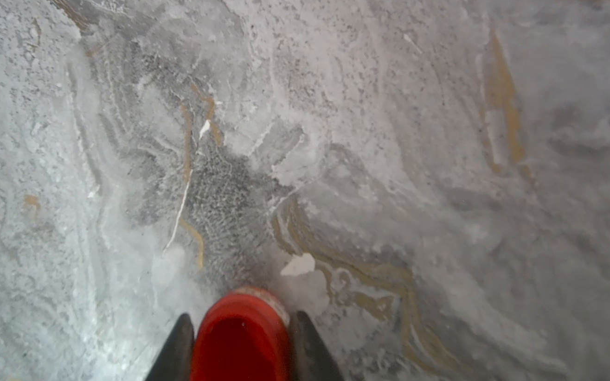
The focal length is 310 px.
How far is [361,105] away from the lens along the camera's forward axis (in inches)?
4.98

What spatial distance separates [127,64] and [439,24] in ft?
0.432

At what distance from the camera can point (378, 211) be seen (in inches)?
4.89

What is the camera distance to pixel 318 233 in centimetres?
12.2

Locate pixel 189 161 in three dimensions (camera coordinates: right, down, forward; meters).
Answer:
(-0.048, -0.011, 0.121)

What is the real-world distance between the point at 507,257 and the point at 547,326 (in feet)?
0.072

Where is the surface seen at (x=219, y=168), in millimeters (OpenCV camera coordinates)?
(-35, -8, 121)

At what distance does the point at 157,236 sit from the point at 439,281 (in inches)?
4.13

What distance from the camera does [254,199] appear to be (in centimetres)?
12.1

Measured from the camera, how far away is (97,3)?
0.402 feet

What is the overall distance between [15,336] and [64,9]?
5.37 inches

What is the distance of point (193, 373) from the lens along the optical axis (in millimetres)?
82

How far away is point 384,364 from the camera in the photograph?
4.75 inches

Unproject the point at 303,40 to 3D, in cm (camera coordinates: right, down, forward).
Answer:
(-0.1, -5.9, 12.7)

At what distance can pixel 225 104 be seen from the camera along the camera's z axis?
0.123 meters

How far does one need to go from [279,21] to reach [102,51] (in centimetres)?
8.1

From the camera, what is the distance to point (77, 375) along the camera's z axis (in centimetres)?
11.2

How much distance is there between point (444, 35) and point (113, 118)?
0.460 ft
